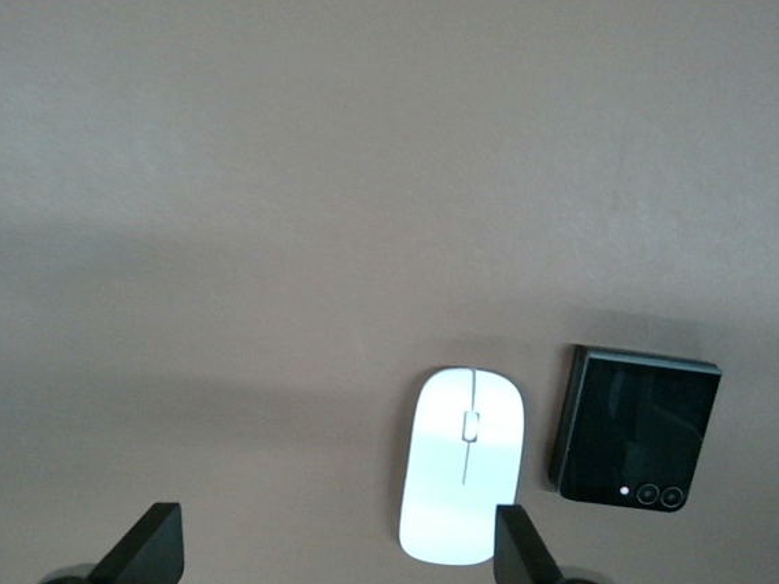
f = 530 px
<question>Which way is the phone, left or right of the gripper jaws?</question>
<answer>right</answer>
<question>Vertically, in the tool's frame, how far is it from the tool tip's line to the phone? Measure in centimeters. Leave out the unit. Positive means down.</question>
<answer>-0.3</answer>
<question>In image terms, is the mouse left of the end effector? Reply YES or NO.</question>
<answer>NO.</answer>
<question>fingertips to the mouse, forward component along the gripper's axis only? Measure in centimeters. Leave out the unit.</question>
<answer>10.4</answer>
